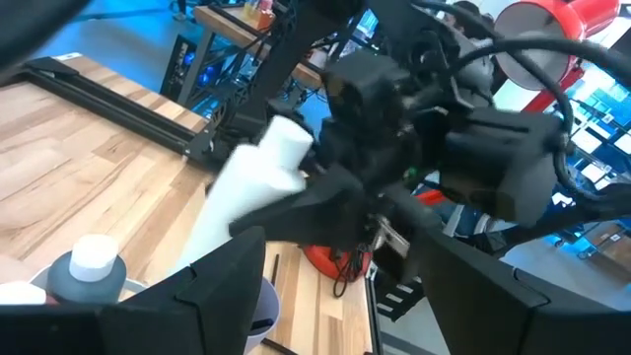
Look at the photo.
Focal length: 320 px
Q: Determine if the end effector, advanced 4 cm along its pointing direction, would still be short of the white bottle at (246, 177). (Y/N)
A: Y
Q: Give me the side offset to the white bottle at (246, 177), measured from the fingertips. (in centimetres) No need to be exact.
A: left 5
